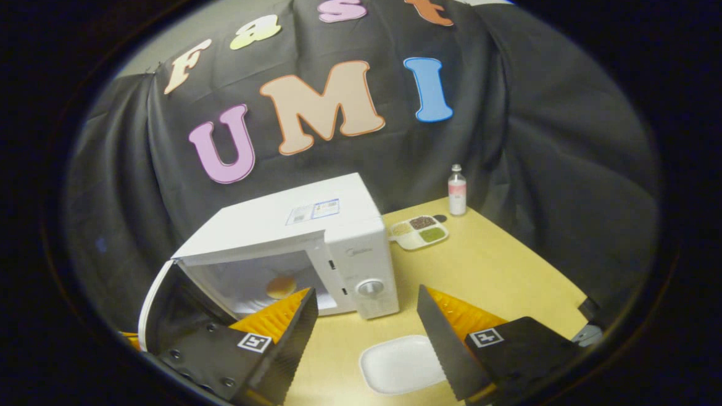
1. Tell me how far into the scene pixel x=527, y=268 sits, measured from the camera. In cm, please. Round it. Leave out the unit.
32
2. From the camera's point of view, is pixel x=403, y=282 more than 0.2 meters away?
yep
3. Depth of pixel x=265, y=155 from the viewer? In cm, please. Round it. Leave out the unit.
59
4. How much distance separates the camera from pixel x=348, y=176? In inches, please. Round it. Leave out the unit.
19
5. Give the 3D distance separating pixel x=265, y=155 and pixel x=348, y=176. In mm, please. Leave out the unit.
336
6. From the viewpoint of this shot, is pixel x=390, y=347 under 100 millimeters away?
nope
